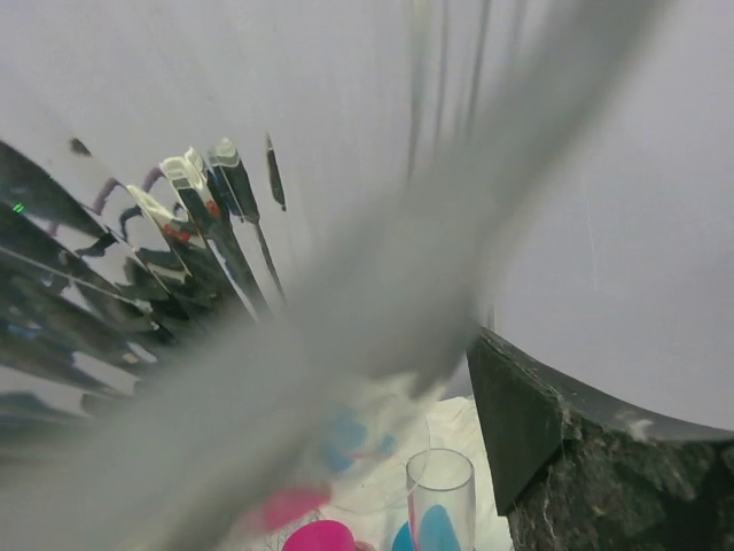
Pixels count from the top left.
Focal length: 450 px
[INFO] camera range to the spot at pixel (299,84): 63.5 cm.
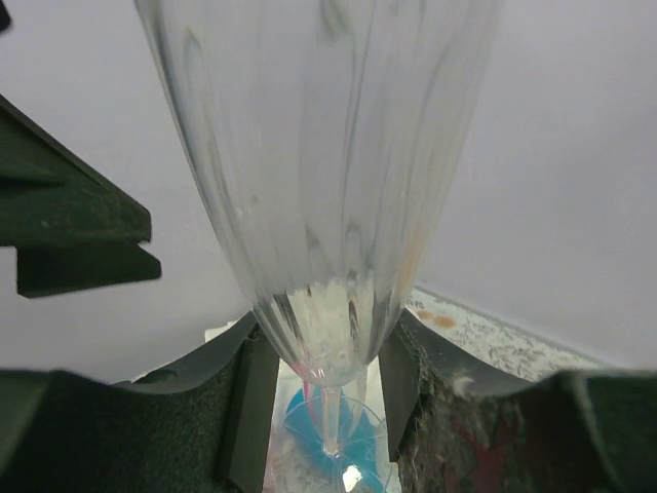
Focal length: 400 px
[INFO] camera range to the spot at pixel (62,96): 48.6 cm.
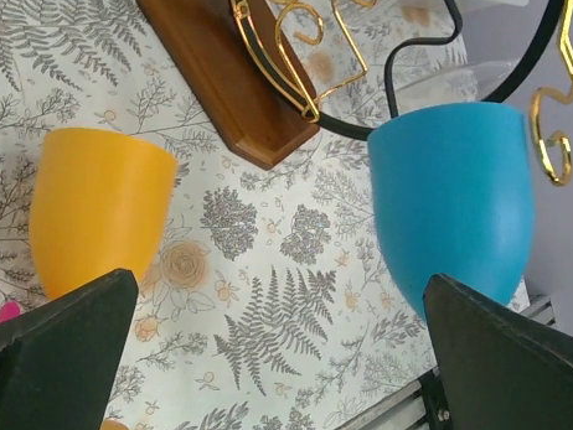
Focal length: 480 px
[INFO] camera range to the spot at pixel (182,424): 35.2 cm.
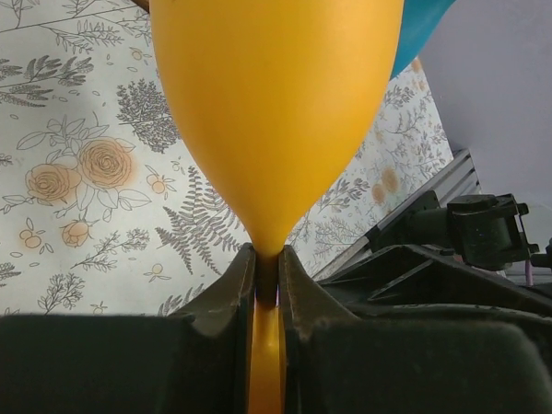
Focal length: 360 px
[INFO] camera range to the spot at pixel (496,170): 71.4 cm.
